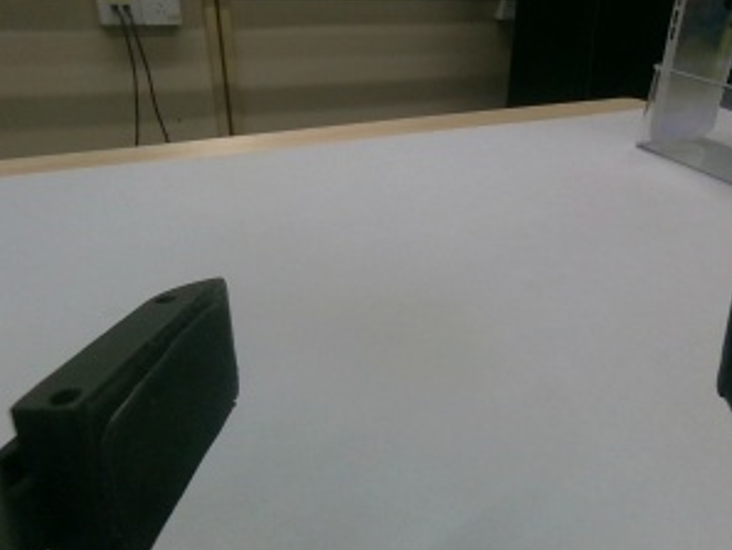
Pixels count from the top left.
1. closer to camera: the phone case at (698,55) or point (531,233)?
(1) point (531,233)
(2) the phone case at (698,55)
1
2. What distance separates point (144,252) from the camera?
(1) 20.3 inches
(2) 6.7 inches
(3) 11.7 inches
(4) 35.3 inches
3
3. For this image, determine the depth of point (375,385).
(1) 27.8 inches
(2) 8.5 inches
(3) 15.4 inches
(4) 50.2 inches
2
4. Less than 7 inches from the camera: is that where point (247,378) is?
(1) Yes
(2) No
2
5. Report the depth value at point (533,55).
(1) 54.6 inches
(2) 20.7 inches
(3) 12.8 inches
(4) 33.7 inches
1
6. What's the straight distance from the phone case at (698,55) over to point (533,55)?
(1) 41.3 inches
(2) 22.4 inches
1
